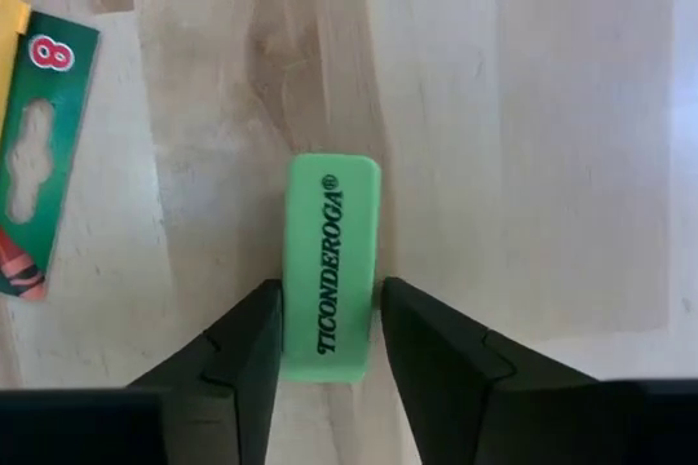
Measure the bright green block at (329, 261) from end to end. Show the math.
Real span ≈ 5.5 cm
Edge pixels: (325, 381), (334, 154)
Apparent span = √((334 − 325)² + (381 − 154)²) = 227 px
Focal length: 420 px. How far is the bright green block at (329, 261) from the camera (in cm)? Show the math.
Distance from the camera = focal length × real span / apparent span = 420 × 5.5 / 227 = 10.2 cm
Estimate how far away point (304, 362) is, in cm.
10.3
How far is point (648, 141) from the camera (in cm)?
10.9
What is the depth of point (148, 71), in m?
0.103
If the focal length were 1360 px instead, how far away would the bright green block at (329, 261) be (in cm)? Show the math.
Distance from the camera = focal length × real span / apparent span = 1360 × 5.5 / 227 = 33.0 cm
